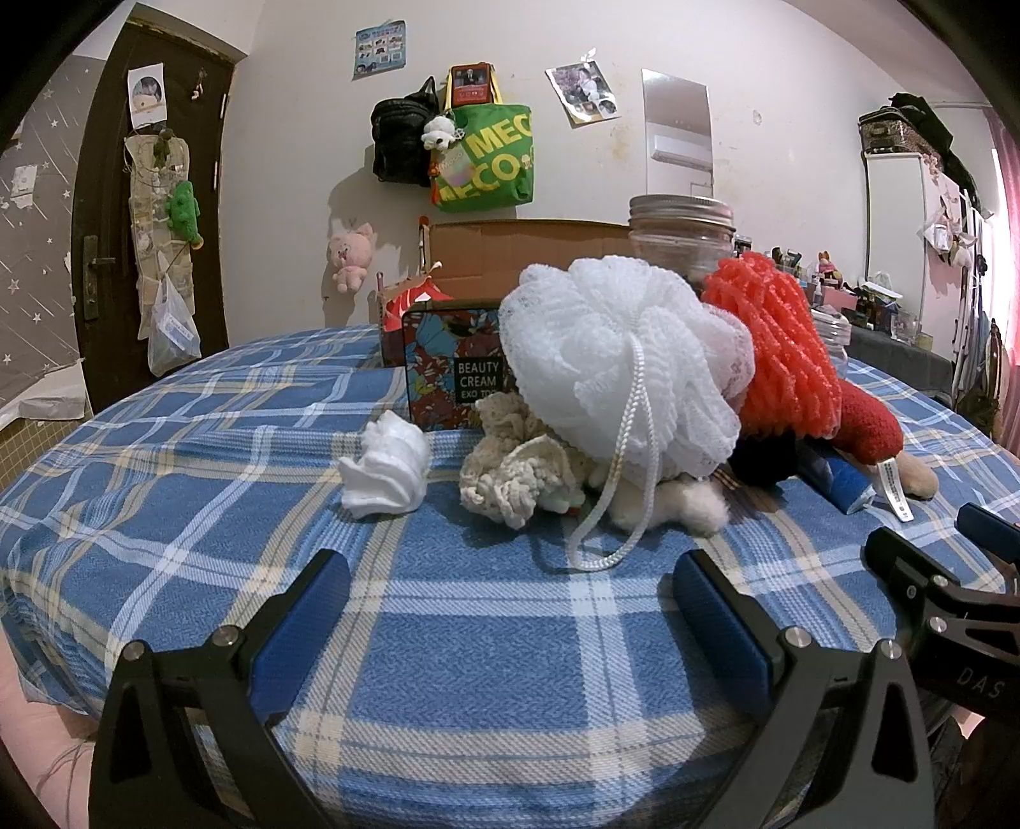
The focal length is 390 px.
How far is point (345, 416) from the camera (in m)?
0.22
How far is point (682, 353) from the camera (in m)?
0.11
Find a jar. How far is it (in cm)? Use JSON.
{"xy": [685, 234], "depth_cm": 15.0}
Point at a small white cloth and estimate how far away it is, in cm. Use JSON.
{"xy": [387, 479], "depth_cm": 12.9}
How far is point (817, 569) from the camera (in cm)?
10.1
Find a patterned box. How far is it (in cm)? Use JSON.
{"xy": [454, 364], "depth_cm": 17.5}
